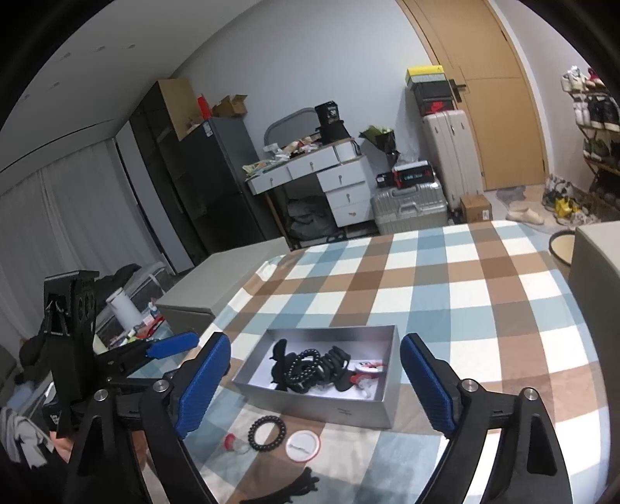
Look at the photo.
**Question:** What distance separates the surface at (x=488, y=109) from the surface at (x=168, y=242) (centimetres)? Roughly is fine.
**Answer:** They're about 382 centimetres apart.

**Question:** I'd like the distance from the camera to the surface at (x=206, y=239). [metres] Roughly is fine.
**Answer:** The camera is 2.50 metres from the surface at (x=206, y=239).

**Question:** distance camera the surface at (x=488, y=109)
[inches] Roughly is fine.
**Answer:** Roughly 50 inches from the viewpoint.

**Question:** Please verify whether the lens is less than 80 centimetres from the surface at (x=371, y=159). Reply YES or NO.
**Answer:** NO

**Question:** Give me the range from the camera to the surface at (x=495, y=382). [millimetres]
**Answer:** About 181 millimetres from the camera.

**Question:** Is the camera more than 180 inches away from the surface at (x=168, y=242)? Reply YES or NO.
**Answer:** NO

